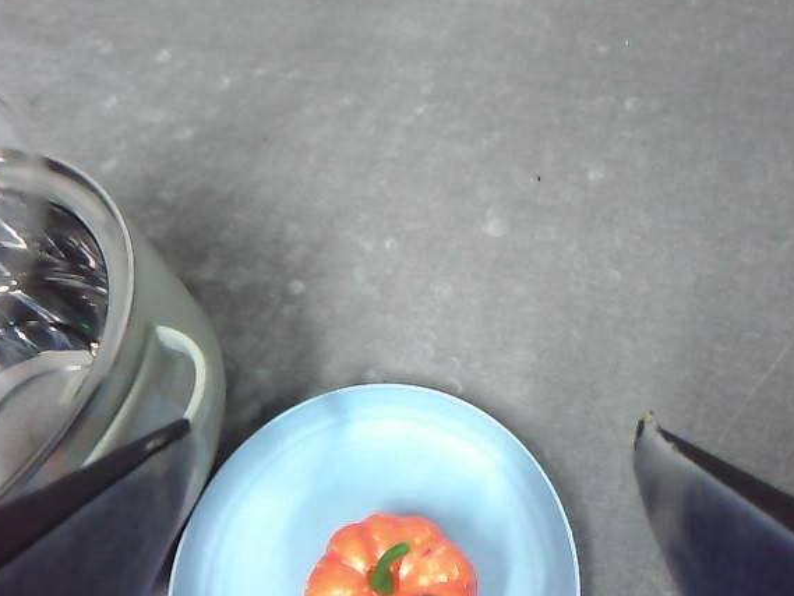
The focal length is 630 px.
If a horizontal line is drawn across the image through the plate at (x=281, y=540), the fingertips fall above it.
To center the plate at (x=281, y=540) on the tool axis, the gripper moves 74 millimetres to the left and 166 millimetres down.
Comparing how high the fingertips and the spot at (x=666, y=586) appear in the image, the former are higher.
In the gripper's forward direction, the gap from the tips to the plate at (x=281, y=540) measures 160 millimetres.
